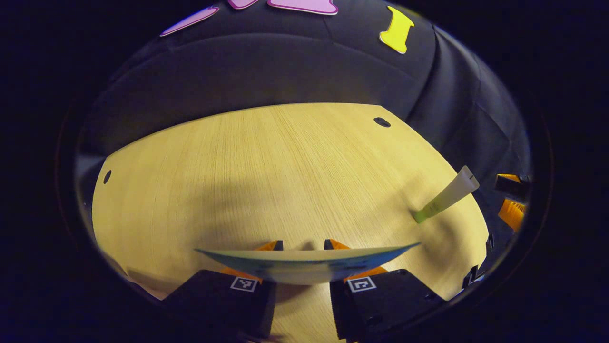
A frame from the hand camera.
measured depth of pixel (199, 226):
14.8 centimetres.
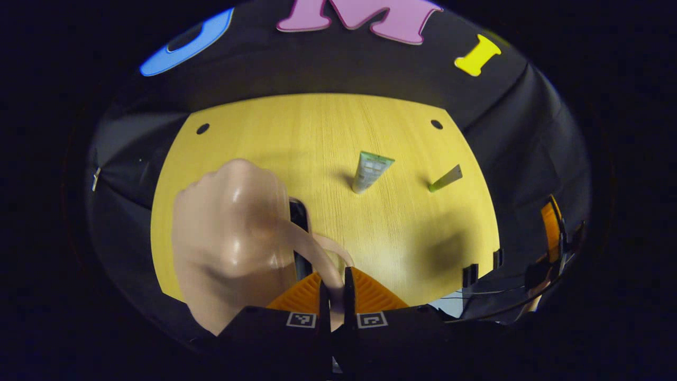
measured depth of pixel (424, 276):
32.3 centimetres.
